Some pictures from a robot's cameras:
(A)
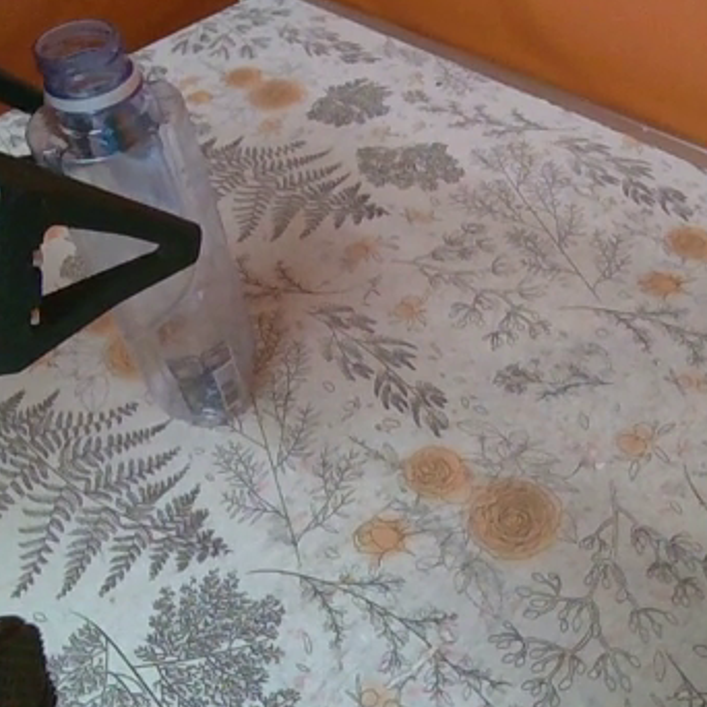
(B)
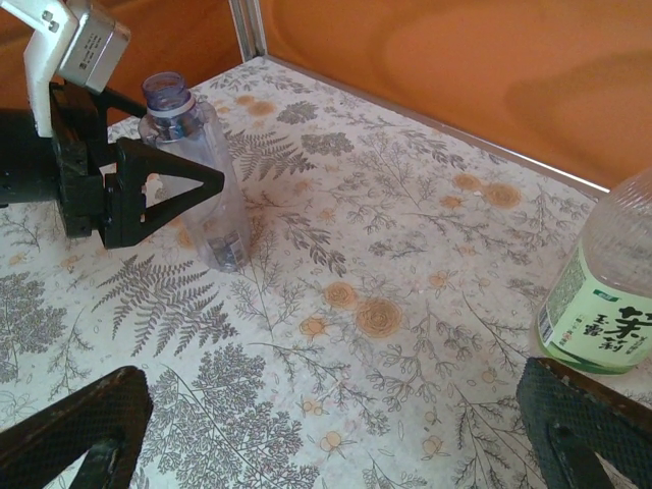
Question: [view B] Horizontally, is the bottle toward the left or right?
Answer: Left

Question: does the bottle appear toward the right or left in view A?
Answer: Left

